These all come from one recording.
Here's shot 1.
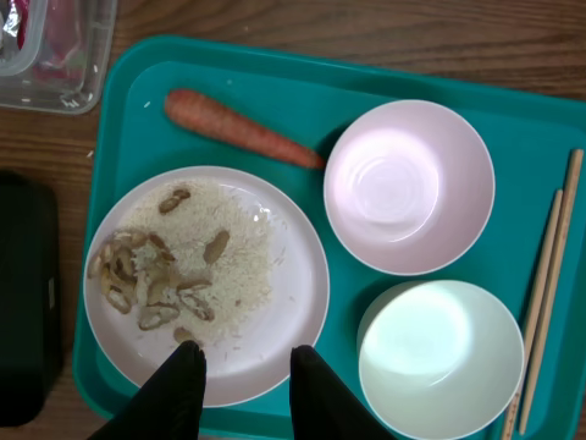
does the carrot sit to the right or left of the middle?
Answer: Left
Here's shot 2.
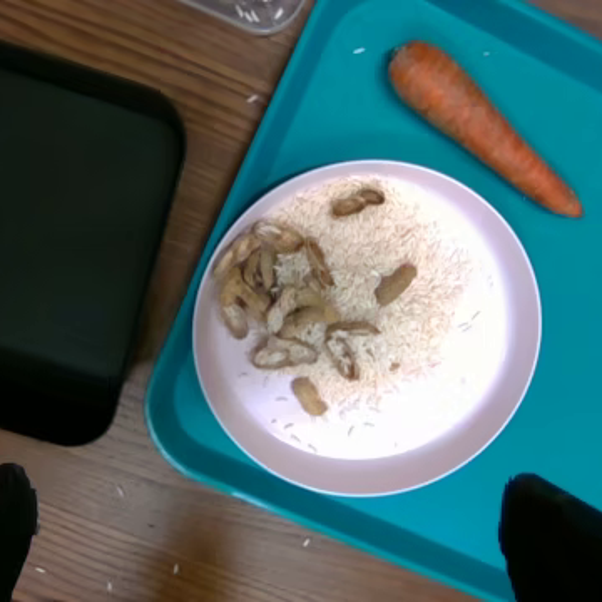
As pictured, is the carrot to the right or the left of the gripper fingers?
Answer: Right
